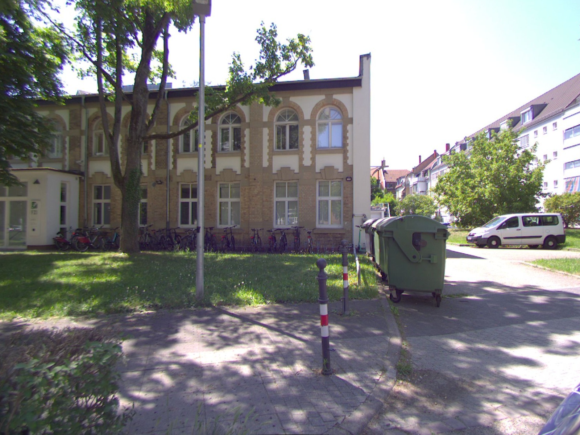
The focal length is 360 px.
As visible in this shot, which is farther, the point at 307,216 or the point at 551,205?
the point at 551,205

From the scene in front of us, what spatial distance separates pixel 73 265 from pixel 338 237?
1071cm

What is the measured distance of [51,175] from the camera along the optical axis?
17.5 metres

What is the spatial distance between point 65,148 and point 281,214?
12.1m

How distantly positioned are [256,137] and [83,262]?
9.69 meters

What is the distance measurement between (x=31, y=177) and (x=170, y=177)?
6.43m

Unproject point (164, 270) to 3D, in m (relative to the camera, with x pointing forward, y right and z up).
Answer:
(8.62, -3.00, -1.21)

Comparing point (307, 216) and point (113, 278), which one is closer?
point (113, 278)

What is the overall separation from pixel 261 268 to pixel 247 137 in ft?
33.5

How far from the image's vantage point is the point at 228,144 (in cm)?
1790

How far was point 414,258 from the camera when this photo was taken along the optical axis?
19.2 ft

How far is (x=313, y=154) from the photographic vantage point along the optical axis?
1700 cm

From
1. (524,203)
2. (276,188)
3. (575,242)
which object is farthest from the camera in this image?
(524,203)

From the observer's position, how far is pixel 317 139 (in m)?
17.3

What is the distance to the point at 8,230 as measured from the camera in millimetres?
17687

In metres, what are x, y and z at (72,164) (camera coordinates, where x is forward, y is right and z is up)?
(19.17, -11.53, 2.69)

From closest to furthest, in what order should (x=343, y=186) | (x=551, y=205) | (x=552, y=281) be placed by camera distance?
(x=552, y=281) → (x=343, y=186) → (x=551, y=205)

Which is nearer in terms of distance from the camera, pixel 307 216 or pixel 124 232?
pixel 124 232

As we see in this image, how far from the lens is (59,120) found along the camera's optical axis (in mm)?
19456

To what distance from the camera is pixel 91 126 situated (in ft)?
63.4

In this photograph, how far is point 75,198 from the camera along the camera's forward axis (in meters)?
18.9

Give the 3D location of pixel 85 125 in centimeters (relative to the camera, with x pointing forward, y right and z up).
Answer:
(1903, -1077, 465)

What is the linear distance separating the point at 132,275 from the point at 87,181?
1361 cm
